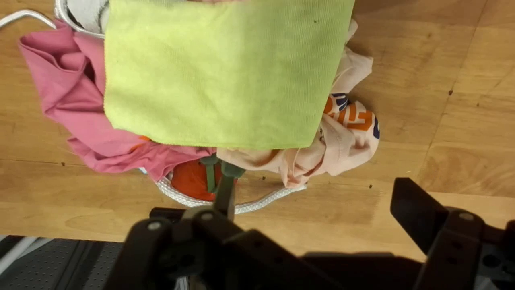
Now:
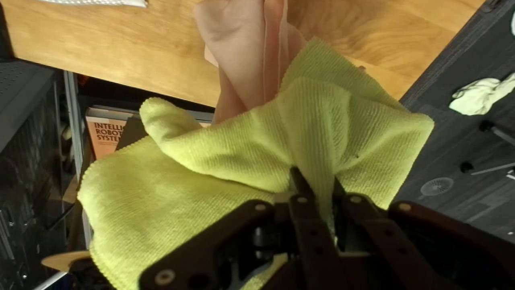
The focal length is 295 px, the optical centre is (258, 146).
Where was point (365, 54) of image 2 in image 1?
[501, 191]
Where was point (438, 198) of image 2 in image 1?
out of view
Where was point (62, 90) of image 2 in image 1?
hidden
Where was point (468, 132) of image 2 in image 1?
out of view
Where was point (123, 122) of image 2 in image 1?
hidden
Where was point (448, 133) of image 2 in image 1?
out of view
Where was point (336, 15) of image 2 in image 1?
[466, 168]
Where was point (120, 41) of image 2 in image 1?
[281, 222]
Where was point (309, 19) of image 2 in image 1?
[441, 176]
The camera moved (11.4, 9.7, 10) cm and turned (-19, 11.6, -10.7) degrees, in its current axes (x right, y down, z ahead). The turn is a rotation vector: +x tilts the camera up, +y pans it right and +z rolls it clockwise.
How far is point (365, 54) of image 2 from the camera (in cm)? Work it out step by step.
Same point in image 1: (501, 191)
Lens distortion: small
With the camera's turn undone = (501, 191) rotated by (19, -11.6, 10.7) degrees = (409, 127)
Disparity in y = 127 - 54 = 73 px
Pixels from centre = 127 - 146 = -19 px
Depth = (focal length * move down - pixels from centre * move ahead) / disparity = (295 * 9.7 - (-19) * 10) / 73 = (2861.5 - (-190)) / 73 = 3051.5 / 73 = 41.8 cm
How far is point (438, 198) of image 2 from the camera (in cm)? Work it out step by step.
Same point in image 1: out of view, so can't triangulate
Depth by eye: about 237.8 cm
